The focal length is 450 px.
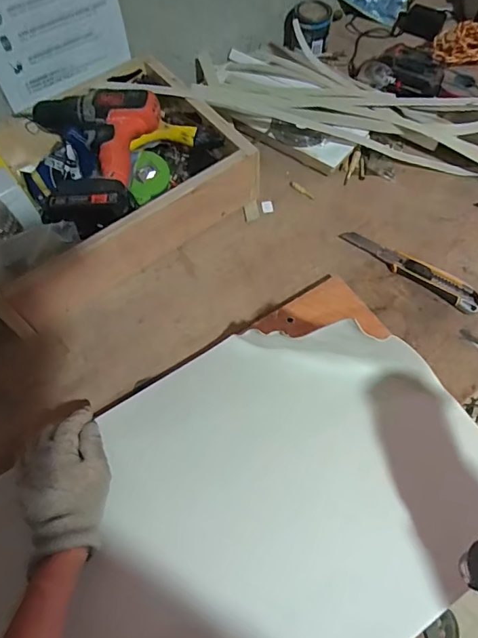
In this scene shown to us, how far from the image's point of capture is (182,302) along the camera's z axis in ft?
2.10

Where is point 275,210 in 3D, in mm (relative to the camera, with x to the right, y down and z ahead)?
(57, -169, 707)

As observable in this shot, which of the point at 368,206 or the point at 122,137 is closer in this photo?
the point at 122,137

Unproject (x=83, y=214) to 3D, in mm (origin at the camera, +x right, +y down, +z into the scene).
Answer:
(-203, -136, 590)

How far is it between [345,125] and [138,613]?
2.380 feet

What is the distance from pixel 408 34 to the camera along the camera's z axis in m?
0.88

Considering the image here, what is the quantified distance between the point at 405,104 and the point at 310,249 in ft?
1.01

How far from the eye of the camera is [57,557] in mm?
418

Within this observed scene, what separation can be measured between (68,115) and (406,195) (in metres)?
0.52

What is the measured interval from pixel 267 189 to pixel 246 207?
0.05 m

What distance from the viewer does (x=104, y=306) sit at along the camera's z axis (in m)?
0.64

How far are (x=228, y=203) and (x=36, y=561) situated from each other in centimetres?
50.5

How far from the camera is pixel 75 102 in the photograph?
0.64 metres

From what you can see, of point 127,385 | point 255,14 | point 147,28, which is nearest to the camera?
point 127,385

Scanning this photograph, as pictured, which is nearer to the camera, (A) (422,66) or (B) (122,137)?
(B) (122,137)

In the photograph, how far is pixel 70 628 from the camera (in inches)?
16.95

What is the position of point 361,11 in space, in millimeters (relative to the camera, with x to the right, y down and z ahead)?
(240, -605, 887)

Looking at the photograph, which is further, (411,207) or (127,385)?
(411,207)

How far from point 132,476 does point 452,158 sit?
0.67 m

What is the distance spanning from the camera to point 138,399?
1.756 feet

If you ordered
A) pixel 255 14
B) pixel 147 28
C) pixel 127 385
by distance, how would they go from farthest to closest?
pixel 255 14 → pixel 147 28 → pixel 127 385

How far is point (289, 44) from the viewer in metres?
0.85

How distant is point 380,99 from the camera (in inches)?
29.53
